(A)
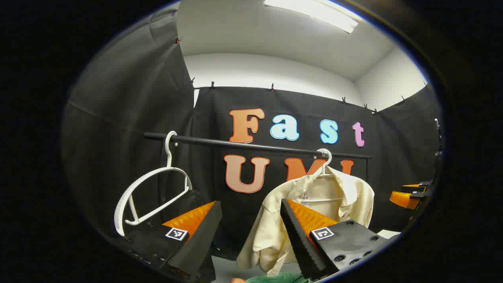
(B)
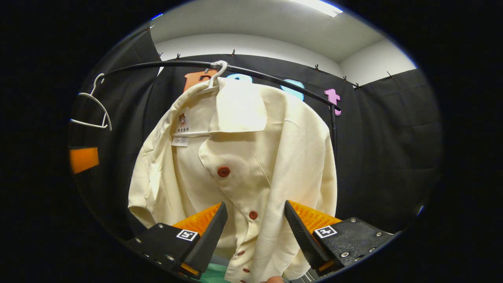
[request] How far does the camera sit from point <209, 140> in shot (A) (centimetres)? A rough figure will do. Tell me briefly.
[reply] Estimated at 28 cm.
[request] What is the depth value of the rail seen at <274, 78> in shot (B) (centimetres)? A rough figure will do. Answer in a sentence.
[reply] It's roughly 29 cm from the lens.
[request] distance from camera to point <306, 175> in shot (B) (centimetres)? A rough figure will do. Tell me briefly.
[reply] 14 cm or so.
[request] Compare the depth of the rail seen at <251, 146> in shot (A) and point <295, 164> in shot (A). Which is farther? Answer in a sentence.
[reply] Point <295, 164> in shot (A) is farther.
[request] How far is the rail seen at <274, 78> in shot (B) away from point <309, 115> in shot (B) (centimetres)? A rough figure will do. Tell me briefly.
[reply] About 21 cm.
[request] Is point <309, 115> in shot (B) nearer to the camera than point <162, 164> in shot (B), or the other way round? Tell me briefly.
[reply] Closer: point <309, 115> in shot (B)
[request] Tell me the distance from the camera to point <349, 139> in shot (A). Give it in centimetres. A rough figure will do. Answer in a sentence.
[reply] The camera is 92 cm from point <349, 139> in shot (A).
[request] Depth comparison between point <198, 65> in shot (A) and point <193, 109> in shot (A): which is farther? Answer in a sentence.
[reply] The farther one is point <198, 65> in shot (A).
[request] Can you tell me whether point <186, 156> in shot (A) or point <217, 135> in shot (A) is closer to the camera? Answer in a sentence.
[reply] The closer one is point <186, 156> in shot (A).
